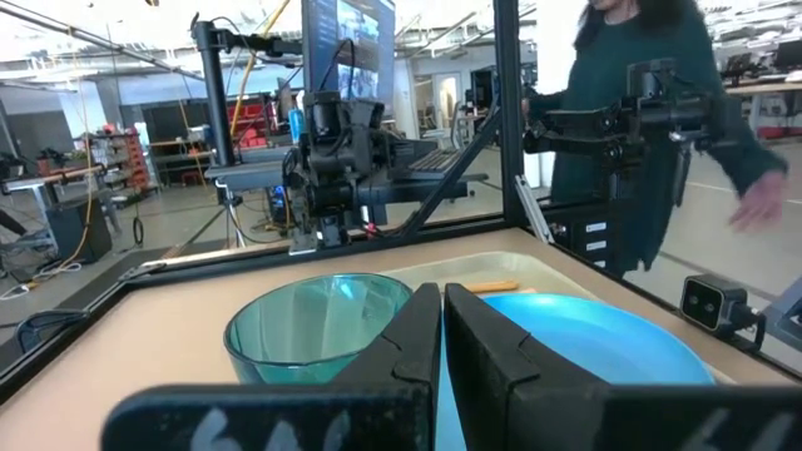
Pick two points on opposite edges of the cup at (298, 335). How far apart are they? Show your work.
Real span: about 9.4 cm
Opposite edges: (234, 362), (411, 290)
Apparent span = sqrt((411 - 234)^2 + (362 - 290)^2) = 191 px
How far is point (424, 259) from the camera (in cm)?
73.1
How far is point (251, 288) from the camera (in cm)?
68.5
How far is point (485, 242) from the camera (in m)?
0.789
